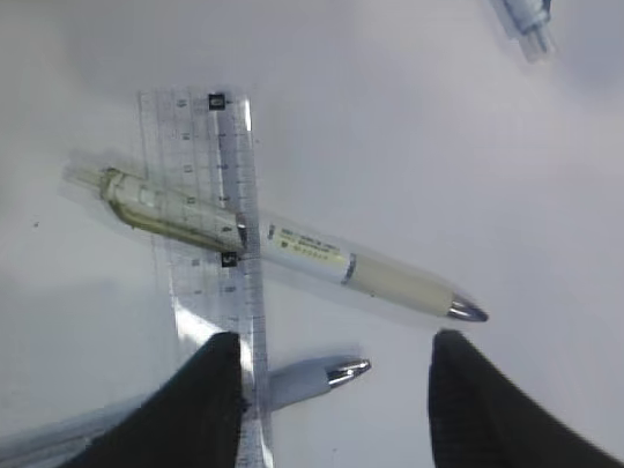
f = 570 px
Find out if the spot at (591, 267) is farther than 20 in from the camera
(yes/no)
No.
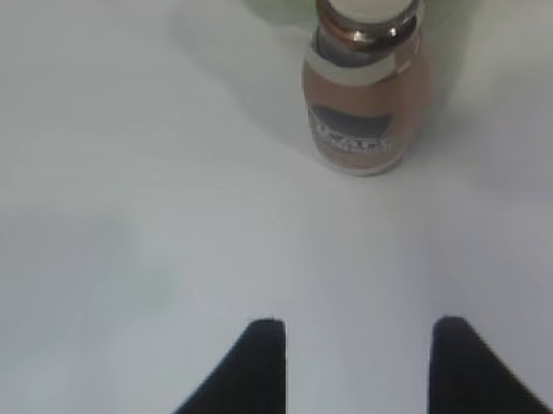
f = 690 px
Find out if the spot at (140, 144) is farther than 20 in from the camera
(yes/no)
No.
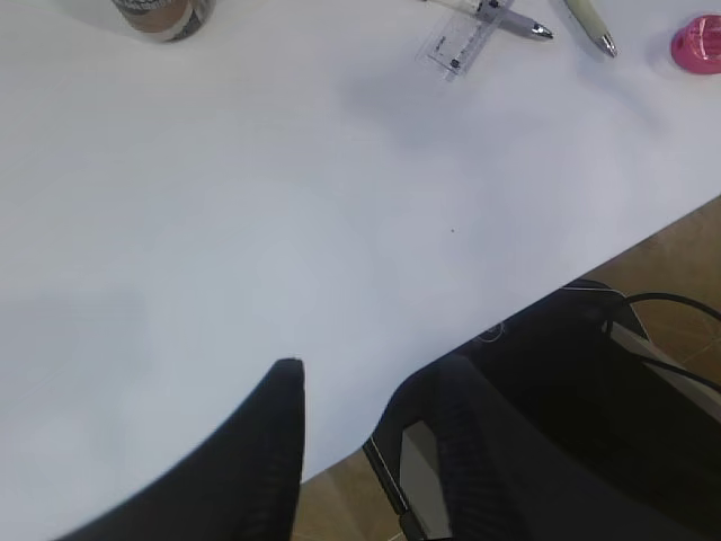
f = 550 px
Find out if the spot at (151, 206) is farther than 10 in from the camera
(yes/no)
Yes.
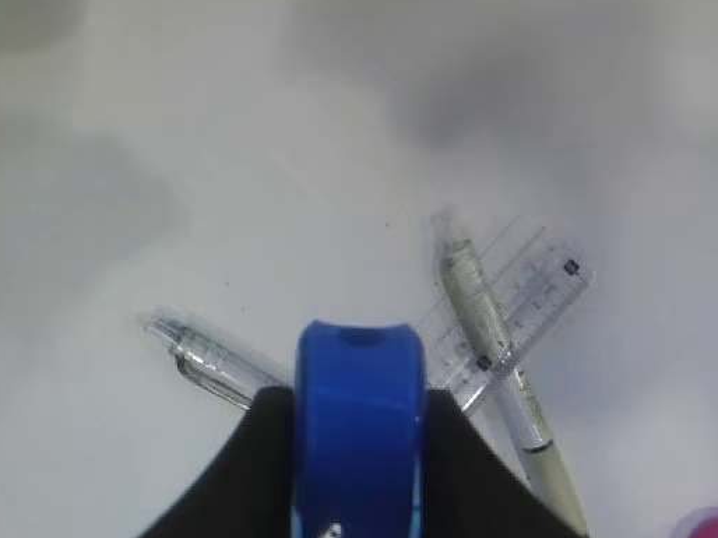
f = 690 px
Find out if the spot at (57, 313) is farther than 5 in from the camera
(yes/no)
Yes.
